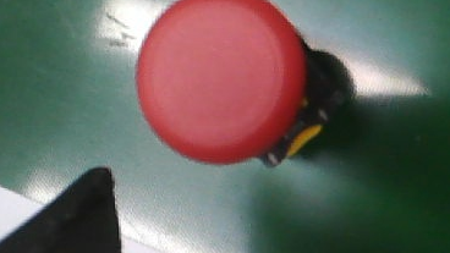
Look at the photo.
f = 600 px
- How far are the pincers' tips from the red button? Round it. Tell me briefly.
- Something like 3 centimeters.
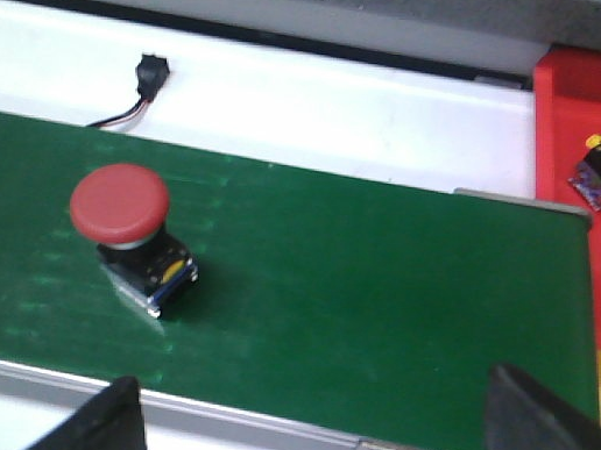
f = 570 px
- How far are the pincers' tips from the red tray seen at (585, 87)? Round it. Tell me briefly.
- Something like 43 centimeters.
